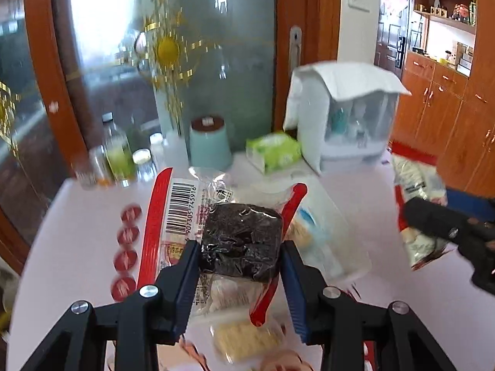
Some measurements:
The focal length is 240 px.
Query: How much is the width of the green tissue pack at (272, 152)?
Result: 10.6cm
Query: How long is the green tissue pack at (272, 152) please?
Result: 15.4cm
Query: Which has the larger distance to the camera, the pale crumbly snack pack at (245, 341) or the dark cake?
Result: the pale crumbly snack pack
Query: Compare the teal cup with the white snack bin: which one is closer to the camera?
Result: the white snack bin
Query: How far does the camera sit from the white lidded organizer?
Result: 54.5cm
